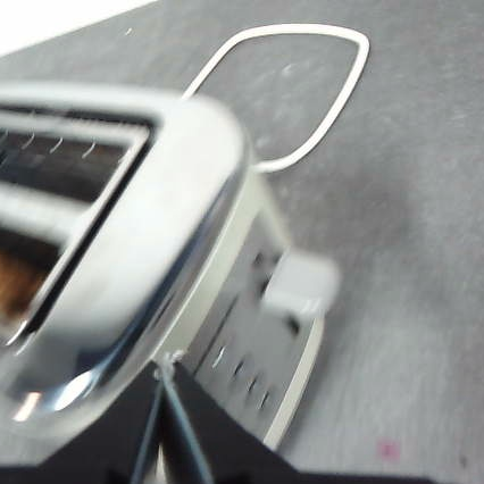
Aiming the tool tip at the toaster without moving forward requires 1.7 cm to the left and 2.2 cm up.
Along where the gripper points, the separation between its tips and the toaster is 9.0 cm.
